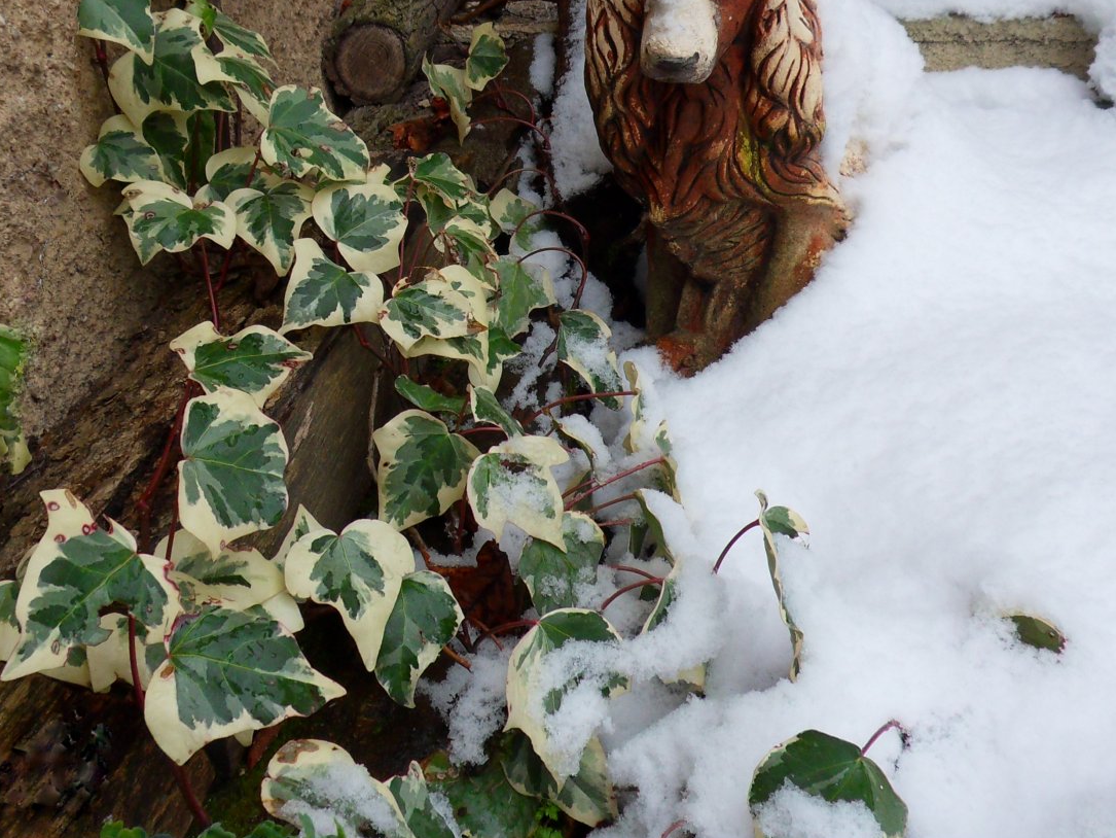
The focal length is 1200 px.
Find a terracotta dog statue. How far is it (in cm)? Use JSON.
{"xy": [714, 120], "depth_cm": 78.3}
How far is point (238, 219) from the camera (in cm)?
73.9
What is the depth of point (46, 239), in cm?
69.3
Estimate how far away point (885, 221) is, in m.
0.864
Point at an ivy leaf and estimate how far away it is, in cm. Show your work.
Location: (228, 681)
Opposite edges: (145, 705), (304, 658)
Span in pixels = sqrt((304 - 145)**2 + (705 - 658)**2) = 166 px
Real span ~ 7.6 cm
Depth = focal length * real span / span in pixels = 1200 * 7.6 / 166 = 54.9 cm
